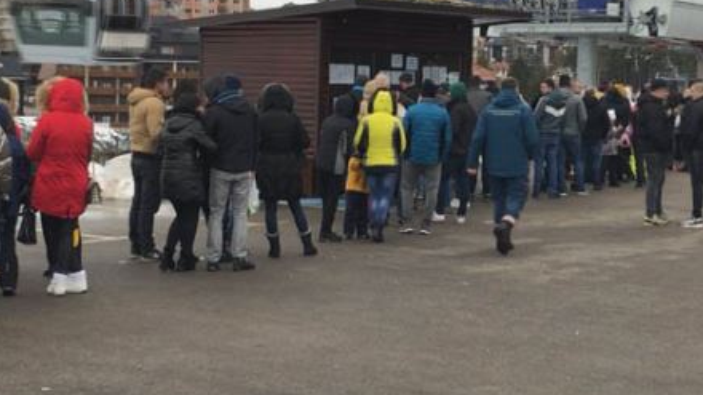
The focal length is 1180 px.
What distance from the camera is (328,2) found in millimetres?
16132

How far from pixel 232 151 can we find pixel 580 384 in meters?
4.73

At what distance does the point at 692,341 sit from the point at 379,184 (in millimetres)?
5445

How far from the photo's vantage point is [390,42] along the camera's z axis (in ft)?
57.7

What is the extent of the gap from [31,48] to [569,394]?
1659cm

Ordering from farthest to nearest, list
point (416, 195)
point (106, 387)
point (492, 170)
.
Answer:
point (416, 195)
point (492, 170)
point (106, 387)

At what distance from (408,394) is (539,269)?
4.84m

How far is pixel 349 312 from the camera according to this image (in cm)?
917

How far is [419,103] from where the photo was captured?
13836mm

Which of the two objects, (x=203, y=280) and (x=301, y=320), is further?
(x=203, y=280)

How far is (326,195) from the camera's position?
13718 millimetres

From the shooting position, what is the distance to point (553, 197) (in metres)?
18.2

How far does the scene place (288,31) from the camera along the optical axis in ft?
56.1

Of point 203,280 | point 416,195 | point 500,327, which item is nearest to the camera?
point 500,327

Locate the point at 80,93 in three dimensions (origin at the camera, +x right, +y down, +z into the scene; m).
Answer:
(-2.22, -0.85, 9.66)

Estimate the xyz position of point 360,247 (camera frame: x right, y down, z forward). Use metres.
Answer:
(0.10, 0.53, 12.85)

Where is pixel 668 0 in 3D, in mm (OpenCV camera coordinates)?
(10241, -6344, 37870)

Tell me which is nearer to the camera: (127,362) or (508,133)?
(127,362)

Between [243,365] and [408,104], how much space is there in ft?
29.9

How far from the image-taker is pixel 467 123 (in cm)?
1554

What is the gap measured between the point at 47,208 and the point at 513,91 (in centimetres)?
558

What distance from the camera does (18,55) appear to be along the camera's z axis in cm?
2266

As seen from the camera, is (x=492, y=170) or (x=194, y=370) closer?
(x=194, y=370)
